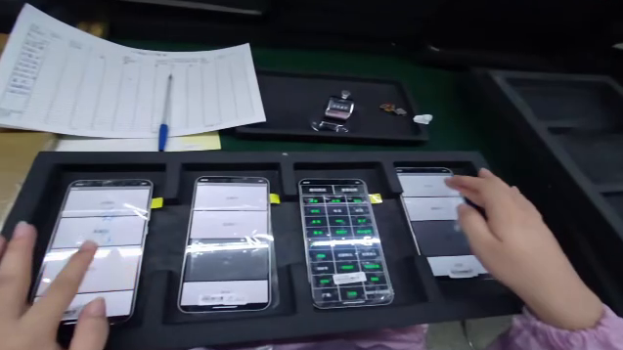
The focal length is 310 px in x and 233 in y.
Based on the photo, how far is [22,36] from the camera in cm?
32.1

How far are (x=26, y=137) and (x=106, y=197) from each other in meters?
0.128

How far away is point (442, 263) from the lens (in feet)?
1.062

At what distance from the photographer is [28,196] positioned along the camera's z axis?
259 mm

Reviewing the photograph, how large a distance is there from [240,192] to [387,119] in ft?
0.788

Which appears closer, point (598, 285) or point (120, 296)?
point (120, 296)

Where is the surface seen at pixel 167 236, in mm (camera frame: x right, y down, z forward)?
(-134, 76, 279)

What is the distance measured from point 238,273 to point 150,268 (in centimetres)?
7.8

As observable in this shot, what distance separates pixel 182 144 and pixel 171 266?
0.560 feet

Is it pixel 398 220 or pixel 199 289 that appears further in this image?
pixel 398 220

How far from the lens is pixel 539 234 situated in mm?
267

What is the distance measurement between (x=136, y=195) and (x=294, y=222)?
6.24 inches

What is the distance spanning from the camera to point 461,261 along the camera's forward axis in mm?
329

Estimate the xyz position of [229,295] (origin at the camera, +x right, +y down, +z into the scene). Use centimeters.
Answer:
(-7.0, 13.4, 26.2)

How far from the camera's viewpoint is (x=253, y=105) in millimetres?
371

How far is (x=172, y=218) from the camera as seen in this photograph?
290mm

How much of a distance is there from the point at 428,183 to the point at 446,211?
0.044 meters

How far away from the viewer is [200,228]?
287 millimetres

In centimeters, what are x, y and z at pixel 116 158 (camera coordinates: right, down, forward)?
(-19.3, -2.2, 29.1)

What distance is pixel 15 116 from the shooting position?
0.292m
